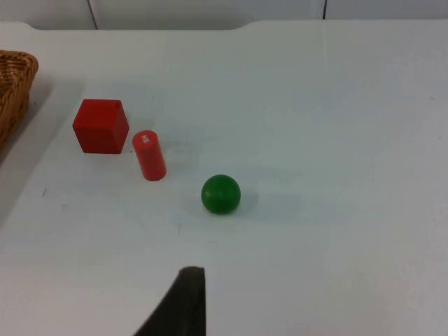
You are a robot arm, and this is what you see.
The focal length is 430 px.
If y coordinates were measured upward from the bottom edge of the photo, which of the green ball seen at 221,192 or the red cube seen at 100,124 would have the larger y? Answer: the red cube
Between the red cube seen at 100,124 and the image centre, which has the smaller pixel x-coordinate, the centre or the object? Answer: the object
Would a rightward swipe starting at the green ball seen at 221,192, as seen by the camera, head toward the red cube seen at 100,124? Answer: no
